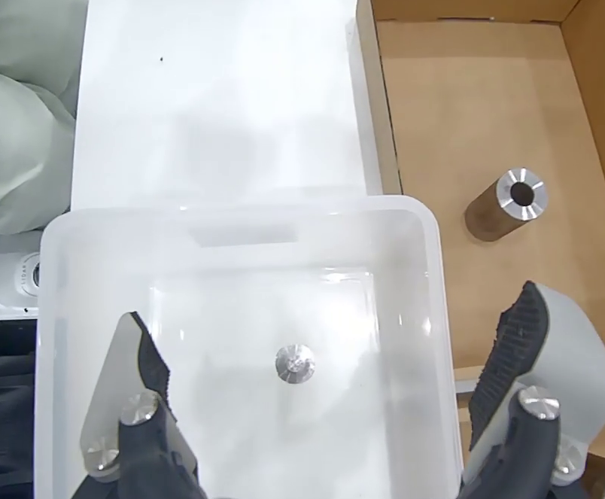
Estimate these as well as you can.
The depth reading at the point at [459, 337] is 25.7cm.
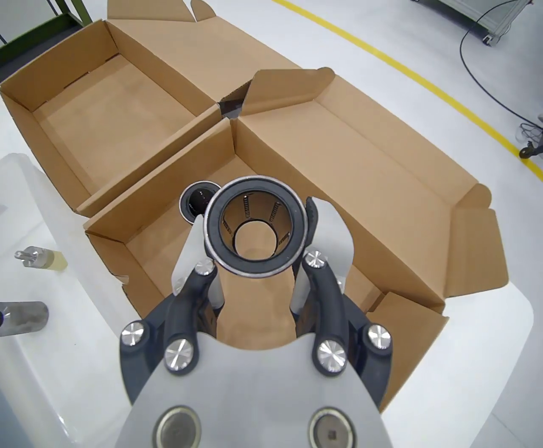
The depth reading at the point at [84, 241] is 19.9cm.
